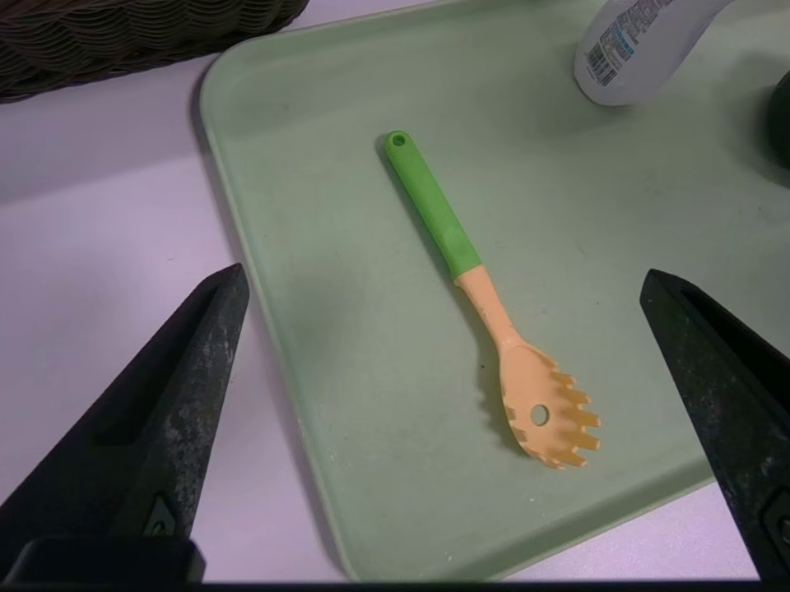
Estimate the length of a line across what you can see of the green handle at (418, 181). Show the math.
Actual size ≈ 7.6 cm
Endpoints: (392, 132), (467, 270)
Apparent size = √((467 − 392)² + (270 − 132)²) = 157 px
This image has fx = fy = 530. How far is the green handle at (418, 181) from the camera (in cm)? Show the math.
Depth = focal length × actual size / apparent size = 530 × 7.6 / 157 = 25.7 cm
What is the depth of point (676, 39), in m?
0.229
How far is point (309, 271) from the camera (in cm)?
24.5
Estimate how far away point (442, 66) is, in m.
0.273
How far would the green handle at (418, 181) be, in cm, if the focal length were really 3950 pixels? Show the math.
Depth = focal length × actual size / apparent size = 3950 × 7.6 / 157 = 191.2 cm
